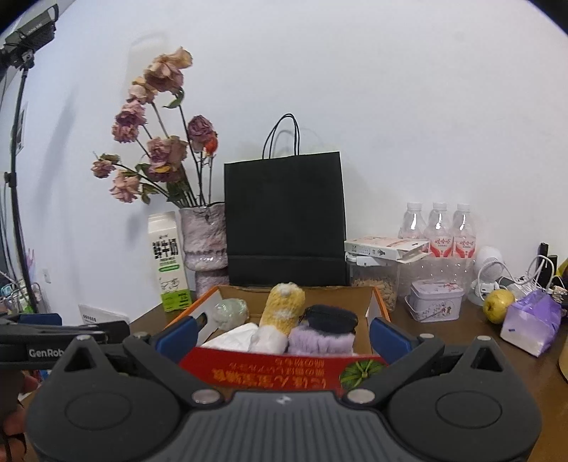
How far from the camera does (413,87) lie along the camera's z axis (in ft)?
1.531

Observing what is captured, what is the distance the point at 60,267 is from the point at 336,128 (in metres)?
1.417

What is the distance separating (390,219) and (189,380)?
1.928ft

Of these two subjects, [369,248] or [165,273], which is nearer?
[369,248]

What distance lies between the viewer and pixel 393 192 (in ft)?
1.810

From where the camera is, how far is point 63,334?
4.35 inches

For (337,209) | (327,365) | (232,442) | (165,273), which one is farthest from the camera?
(165,273)

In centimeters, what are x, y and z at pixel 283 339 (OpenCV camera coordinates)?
(-0.2, 12.0, 37.0)

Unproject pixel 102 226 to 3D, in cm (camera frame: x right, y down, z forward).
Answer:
(-69.2, -11.3, 82.9)

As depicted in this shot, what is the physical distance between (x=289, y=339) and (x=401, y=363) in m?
0.320

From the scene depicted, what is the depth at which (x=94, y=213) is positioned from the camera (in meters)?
0.830

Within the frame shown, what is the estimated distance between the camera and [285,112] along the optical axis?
567mm

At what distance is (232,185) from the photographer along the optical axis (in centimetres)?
53.9

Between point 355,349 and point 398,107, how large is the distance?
20.50 inches

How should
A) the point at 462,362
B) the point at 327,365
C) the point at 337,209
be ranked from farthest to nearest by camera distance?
the point at 337,209 → the point at 327,365 → the point at 462,362

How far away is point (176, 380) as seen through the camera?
0.061 m

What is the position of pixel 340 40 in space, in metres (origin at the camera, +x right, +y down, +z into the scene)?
(0.138, -0.530, 0.475)

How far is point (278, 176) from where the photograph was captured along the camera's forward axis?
0.507 m

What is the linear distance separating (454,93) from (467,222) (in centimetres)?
31.2

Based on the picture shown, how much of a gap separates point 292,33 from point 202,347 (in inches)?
28.56

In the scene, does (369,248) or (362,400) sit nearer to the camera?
(362,400)

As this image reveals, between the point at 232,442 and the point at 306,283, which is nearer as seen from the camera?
the point at 232,442

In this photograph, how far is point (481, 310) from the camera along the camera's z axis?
1.500ft
